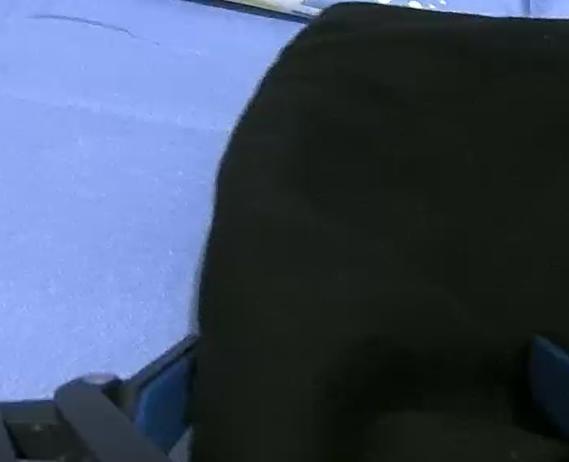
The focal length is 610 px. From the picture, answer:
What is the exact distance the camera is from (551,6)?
25.1 centimetres

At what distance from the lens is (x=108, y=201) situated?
0.16 metres

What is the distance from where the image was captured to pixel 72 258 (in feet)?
0.48

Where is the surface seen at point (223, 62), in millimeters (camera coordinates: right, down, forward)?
(-22, -57, 201)

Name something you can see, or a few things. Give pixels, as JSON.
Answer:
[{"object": "folded black pants", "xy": [494, 215]}]

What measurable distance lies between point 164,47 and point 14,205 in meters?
0.08

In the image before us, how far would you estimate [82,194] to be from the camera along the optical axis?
15.9 centimetres

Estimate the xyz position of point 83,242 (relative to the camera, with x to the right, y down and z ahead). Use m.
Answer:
(-0.052, 0.003, 0.150)

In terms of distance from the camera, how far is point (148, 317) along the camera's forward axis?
13.9 cm

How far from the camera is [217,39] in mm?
209

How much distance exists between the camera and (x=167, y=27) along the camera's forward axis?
210mm

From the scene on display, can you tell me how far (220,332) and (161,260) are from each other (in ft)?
0.10

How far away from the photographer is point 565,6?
25.1 cm

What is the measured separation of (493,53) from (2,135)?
152mm

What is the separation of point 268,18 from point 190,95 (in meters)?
0.06
